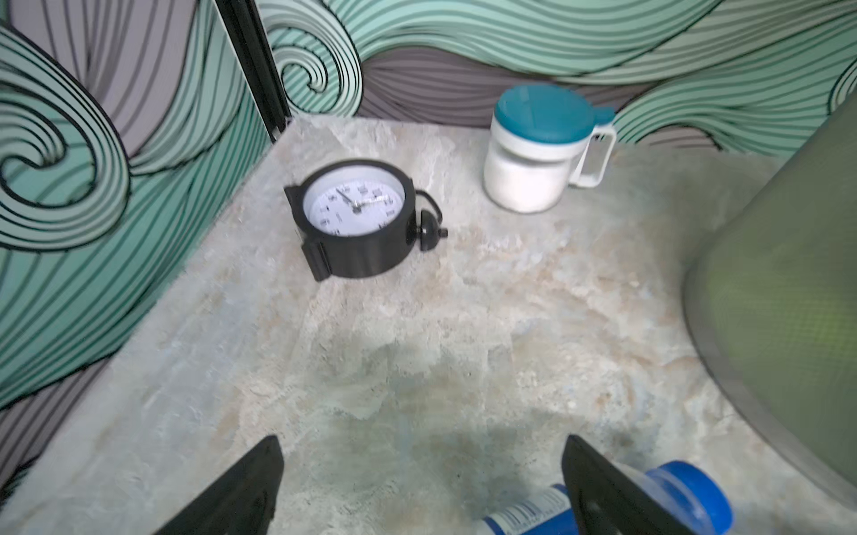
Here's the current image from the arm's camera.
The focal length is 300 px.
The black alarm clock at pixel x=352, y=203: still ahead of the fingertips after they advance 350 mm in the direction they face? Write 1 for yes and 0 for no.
0
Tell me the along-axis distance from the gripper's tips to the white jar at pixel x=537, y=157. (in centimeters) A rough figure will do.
around 20 cm
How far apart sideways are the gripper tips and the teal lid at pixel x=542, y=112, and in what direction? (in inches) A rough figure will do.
4 in to the right
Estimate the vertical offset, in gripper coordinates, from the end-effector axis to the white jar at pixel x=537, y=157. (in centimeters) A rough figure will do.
6 cm up
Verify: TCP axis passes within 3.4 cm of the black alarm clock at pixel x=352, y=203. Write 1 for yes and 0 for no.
0
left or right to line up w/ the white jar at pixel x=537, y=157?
right
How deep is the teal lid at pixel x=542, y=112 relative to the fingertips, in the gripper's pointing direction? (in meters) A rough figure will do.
around 0.22 m
